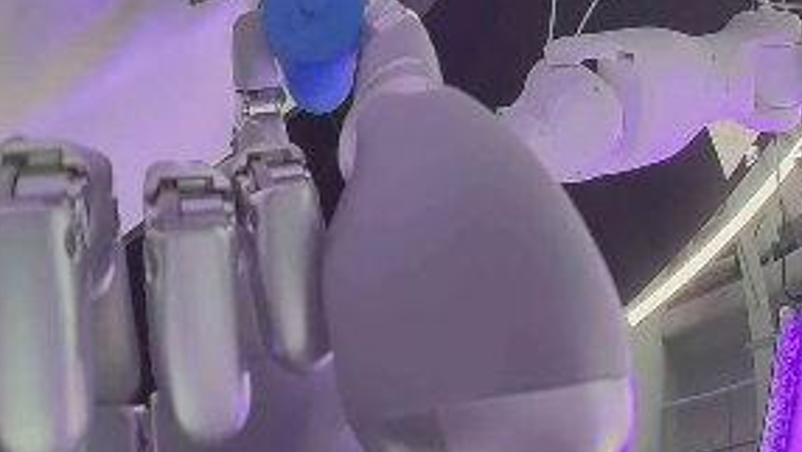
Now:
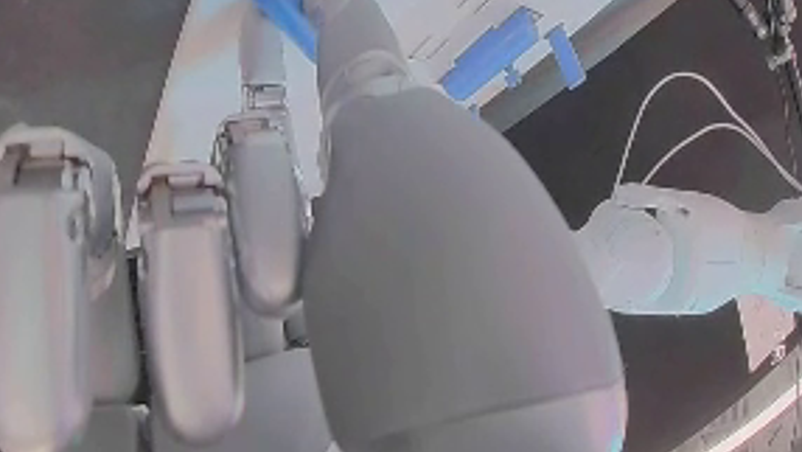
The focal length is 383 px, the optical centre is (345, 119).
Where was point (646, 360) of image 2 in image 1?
[618, 192]
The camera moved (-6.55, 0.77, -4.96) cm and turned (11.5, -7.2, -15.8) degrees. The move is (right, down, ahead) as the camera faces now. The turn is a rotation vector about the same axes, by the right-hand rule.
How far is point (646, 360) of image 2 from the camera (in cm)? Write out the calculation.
Match in image 1: (618, 192)
Lens distortion: too large to triangulate
Depth by eye ≈ 81.3 cm
